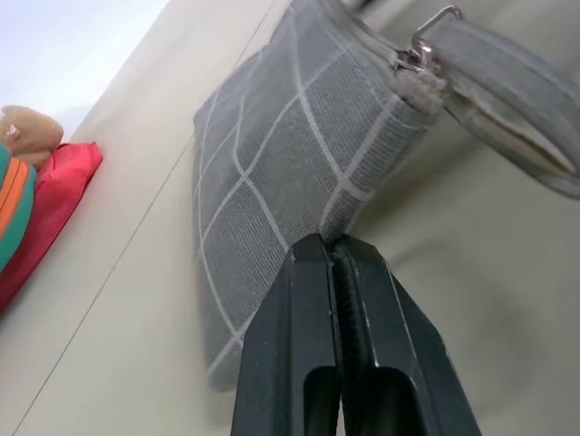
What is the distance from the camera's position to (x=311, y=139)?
103mm

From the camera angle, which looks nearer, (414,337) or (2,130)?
(414,337)

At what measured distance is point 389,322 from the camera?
0.207 ft

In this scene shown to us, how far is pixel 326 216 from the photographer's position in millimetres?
95

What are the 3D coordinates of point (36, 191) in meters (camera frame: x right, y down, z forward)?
(-0.221, -0.023, 0.348)

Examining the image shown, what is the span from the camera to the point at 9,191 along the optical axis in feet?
1.04

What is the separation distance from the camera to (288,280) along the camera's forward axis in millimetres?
73

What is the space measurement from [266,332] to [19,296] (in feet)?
1.20

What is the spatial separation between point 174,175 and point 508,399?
0.24 metres

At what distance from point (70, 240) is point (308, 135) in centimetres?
30.5

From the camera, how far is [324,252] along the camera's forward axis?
0.255ft

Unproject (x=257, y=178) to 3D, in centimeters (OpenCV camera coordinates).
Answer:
(-1.1, -1.3, 12.8)

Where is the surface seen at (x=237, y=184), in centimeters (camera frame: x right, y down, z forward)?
(-1.9, -1.2, 13.9)

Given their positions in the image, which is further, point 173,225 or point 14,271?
point 14,271

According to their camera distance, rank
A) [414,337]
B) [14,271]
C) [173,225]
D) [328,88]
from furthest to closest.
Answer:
1. [14,271]
2. [173,225]
3. [328,88]
4. [414,337]

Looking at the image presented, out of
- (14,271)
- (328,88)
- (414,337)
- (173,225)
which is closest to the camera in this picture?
(414,337)

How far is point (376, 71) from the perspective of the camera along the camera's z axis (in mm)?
83

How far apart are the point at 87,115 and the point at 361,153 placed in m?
0.58

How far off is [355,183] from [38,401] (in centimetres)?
25.2

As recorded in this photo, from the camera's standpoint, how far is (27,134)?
42.3cm

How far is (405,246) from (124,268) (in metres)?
0.20

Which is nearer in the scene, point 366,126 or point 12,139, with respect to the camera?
point 366,126

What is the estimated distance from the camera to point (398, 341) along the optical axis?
61mm
